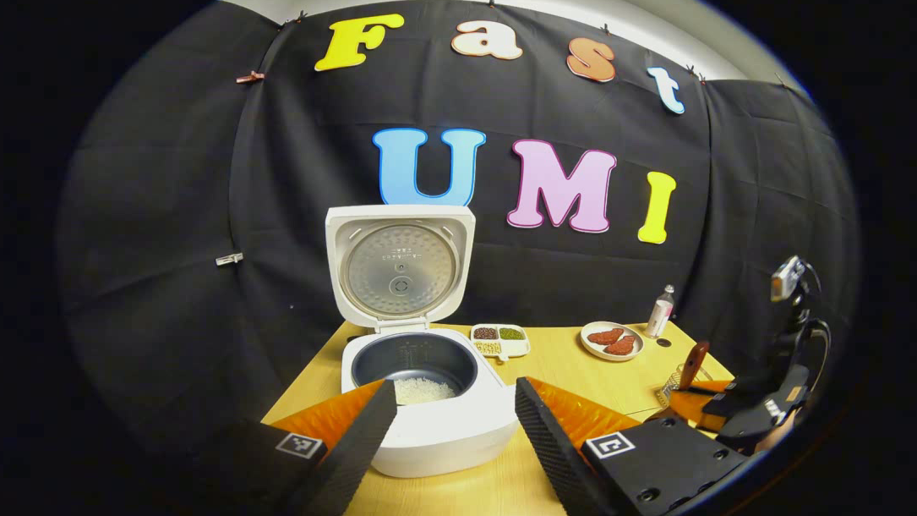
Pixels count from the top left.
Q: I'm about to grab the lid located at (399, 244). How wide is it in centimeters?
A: The lid located at (399, 244): about 24.0 cm.
